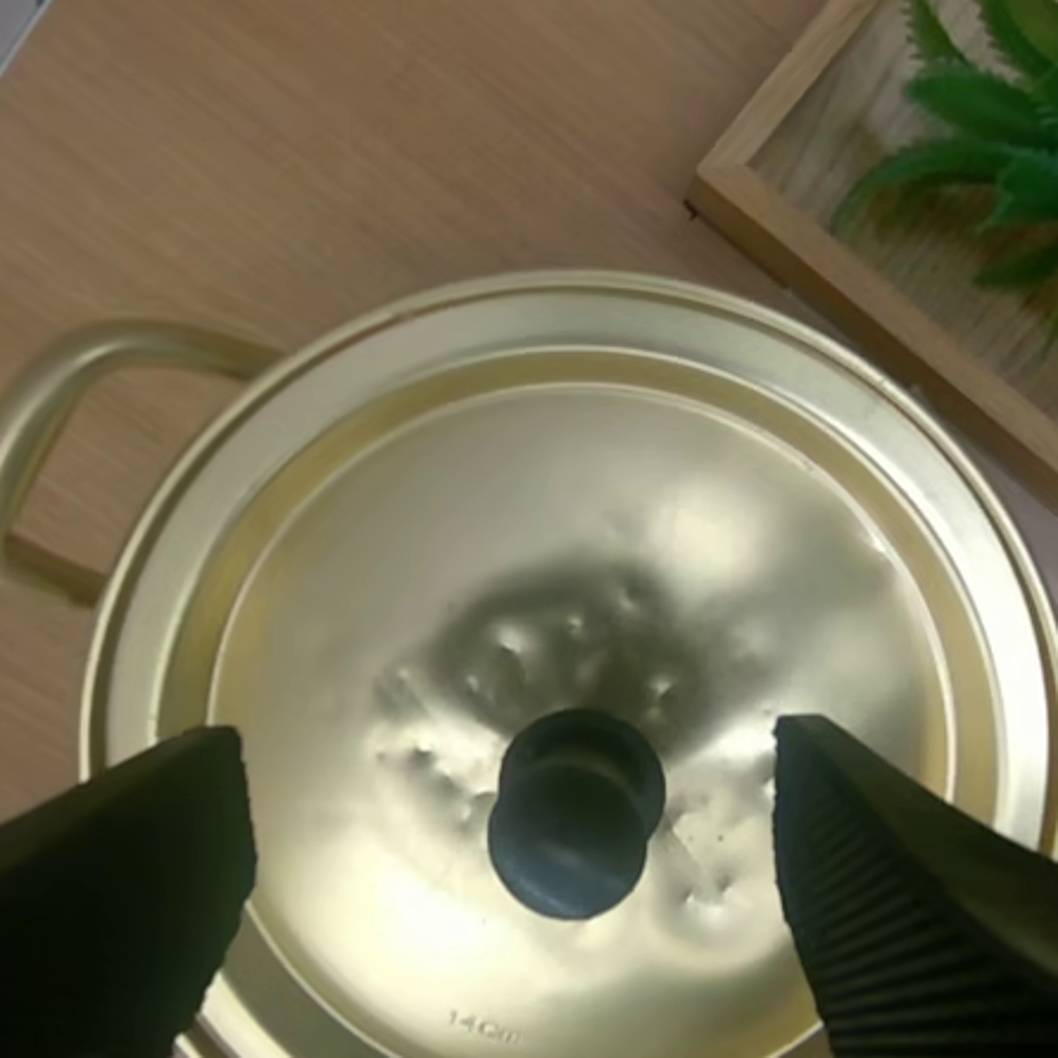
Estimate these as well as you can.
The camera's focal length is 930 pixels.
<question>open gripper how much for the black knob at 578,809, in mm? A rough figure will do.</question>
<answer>Something like 23 mm.</answer>
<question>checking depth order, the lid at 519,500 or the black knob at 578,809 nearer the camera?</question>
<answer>That would be the black knob.</answer>
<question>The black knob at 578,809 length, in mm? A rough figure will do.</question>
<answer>Roughly 33 mm at its longest.</answer>
